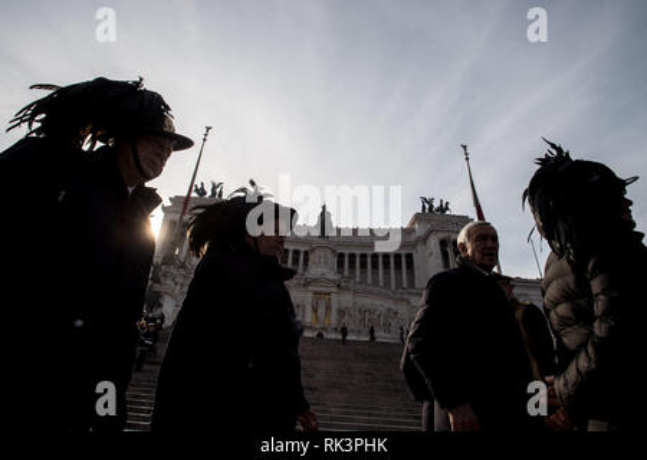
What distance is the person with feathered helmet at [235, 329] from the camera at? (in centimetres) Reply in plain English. The range from the camera to the person with feathered helmet at [235, 329] is 117.5 cm.
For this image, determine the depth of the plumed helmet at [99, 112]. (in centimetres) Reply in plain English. From the viewpoint of this photo, the plumed helmet at [99, 112] is 118.1 cm away.
